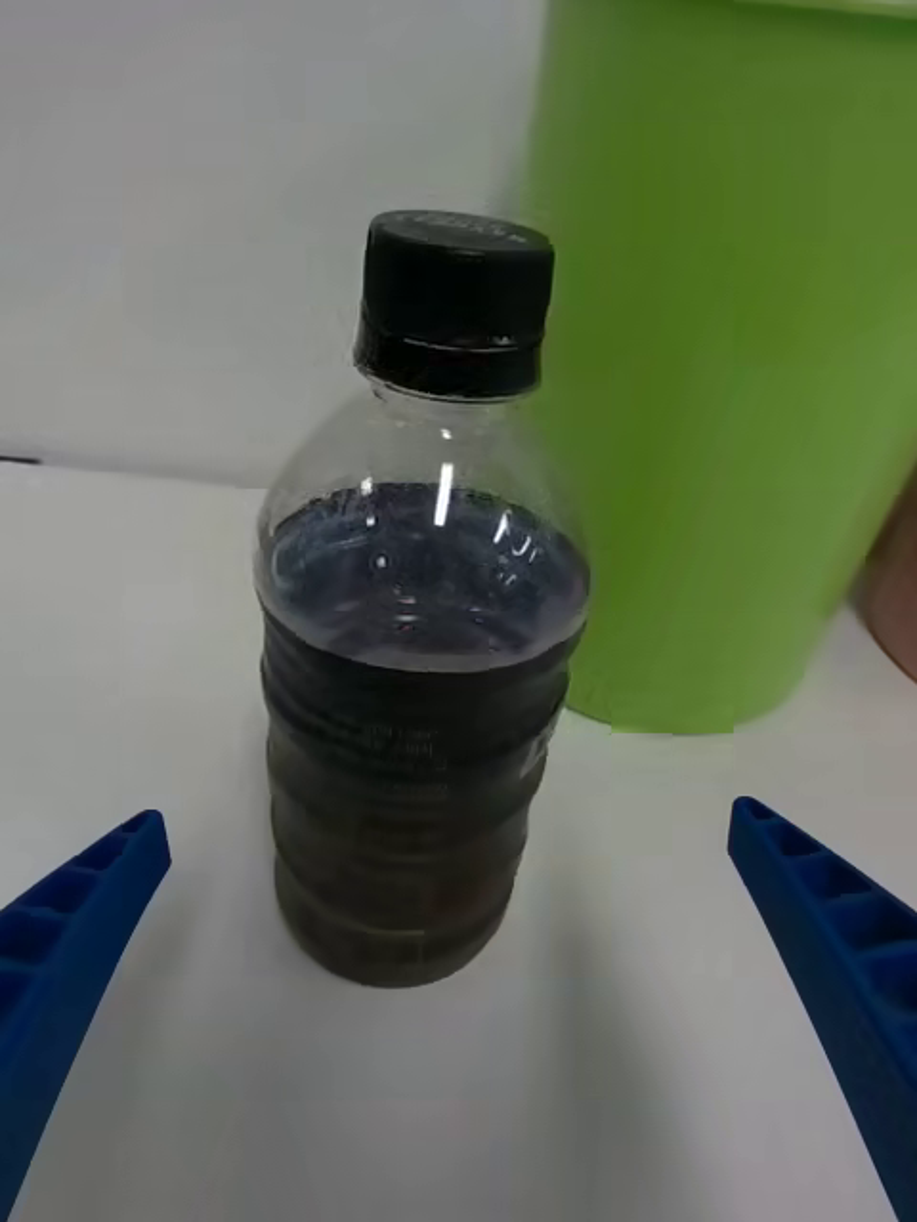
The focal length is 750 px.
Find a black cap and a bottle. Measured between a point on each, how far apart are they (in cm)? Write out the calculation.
Black cap: pixel (430, 302), depth: about 11.0 cm
Bottle: pixel (421, 596), depth: about 12.7 cm
Gap in the image plane: about 4.3 cm
Depth gap = 12.7 - 11.0 = 1.7 cm
Straight-line distance = sqrt(gap in the image plane^2 + depth gap^2) = sqrt(4.3^2 + 1.7^2) = 4.6 cm
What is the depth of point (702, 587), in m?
0.250
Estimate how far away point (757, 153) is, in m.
0.175
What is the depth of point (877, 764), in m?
0.292
